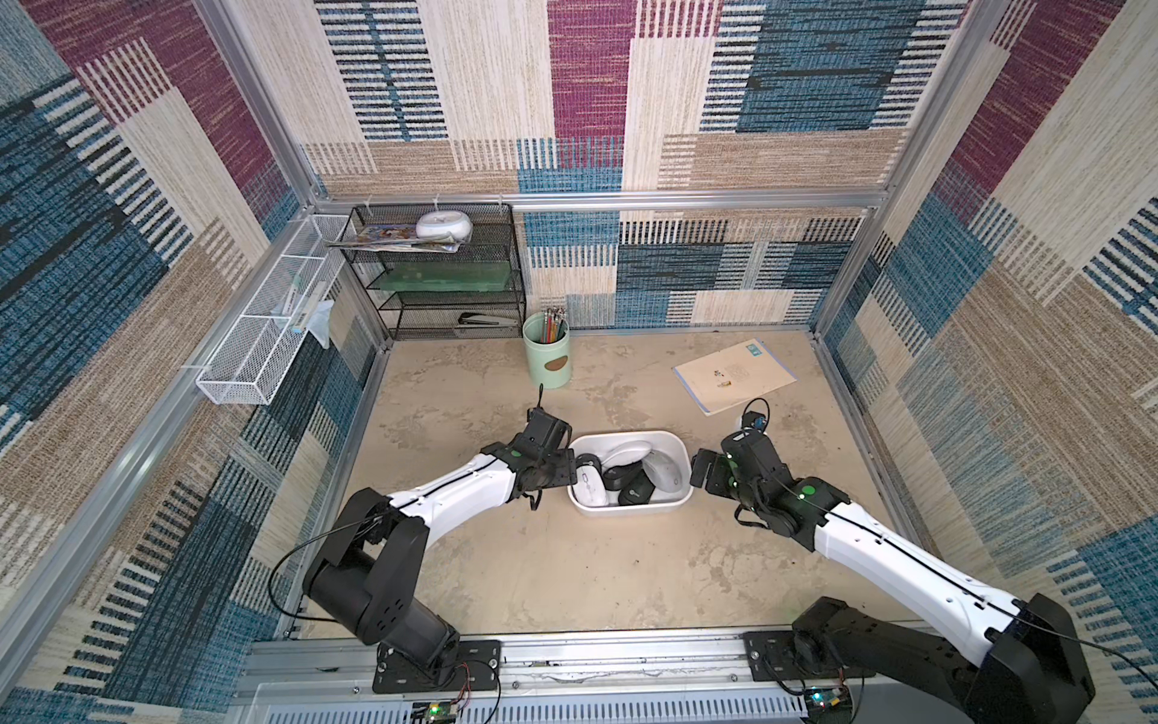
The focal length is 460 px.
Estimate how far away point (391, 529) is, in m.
0.488
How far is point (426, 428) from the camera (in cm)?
105.0
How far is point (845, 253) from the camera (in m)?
1.094
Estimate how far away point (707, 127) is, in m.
0.859
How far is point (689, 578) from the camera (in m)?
0.839
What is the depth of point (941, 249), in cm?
84.0
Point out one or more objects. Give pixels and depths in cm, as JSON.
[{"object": "green pad on shelf", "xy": [397, 277], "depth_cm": 100.7}, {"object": "white round device on shelf", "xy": [439, 225], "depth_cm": 91.2}, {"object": "black wire shelf rack", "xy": [441, 271], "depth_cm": 109.6}, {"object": "beige notebook", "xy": [719, 381], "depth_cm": 112.2}, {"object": "black stapler on bottom shelf", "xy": [467, 318], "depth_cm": 111.7}, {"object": "green pen holder cup", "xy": [547, 338], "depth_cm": 103.3}]
